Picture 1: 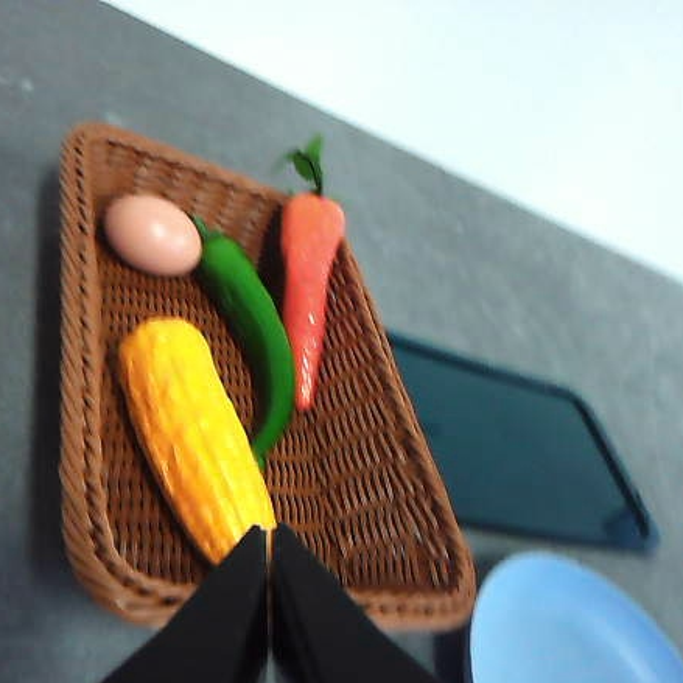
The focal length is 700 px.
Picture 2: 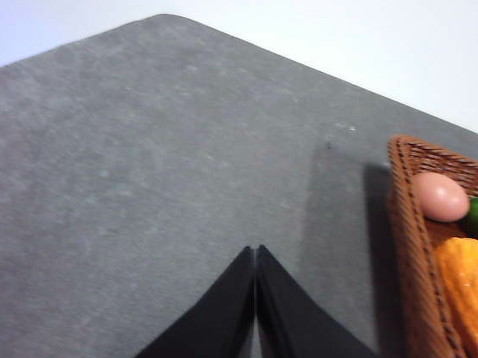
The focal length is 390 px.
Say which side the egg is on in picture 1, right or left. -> left
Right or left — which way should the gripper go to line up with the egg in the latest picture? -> right
